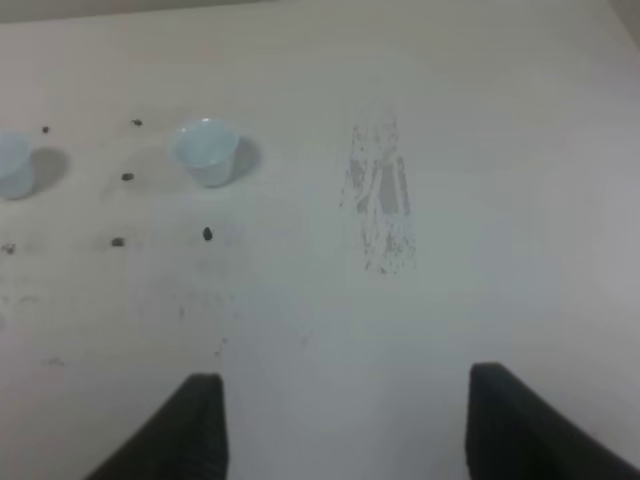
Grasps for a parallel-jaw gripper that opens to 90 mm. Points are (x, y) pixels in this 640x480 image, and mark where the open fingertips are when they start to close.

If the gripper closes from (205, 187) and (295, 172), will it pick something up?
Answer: No

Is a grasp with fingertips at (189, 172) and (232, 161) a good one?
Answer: No

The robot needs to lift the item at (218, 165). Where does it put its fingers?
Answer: [[164, 179], [256, 155]]

